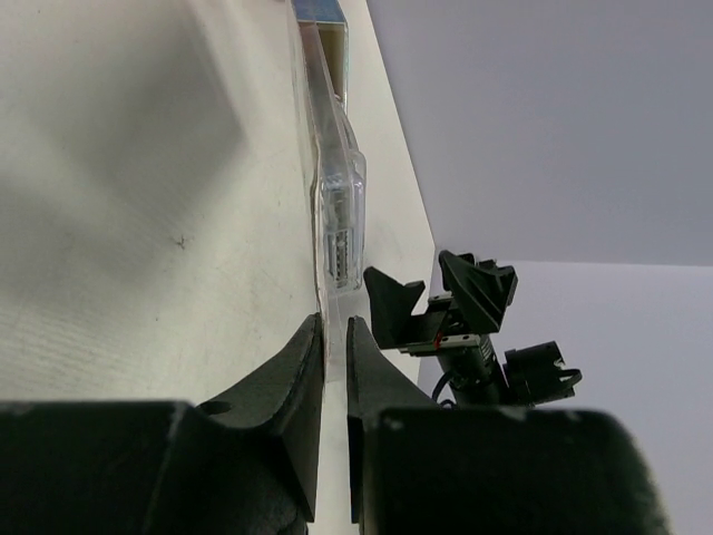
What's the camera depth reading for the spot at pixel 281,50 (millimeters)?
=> I'd say 346 mm.
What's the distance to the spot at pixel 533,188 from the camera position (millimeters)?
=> Somewhere near 768 mm.
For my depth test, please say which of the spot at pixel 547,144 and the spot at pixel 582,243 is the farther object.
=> My answer is the spot at pixel 582,243.
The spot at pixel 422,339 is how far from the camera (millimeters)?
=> It's roughly 410 mm from the lens.
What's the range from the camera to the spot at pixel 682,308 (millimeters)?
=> Maybe 836 mm.
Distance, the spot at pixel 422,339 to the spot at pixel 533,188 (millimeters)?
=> 485 mm or so.
